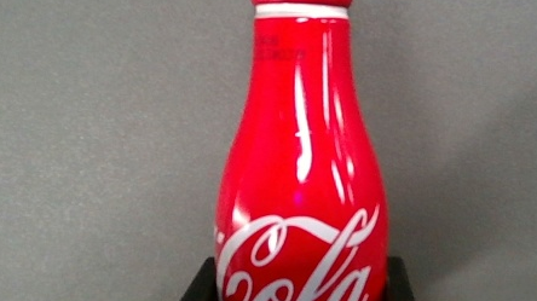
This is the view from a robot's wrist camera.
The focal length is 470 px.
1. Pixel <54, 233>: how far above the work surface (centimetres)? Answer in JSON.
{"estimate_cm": 0.0}
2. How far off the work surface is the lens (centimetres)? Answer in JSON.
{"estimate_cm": 15.9}
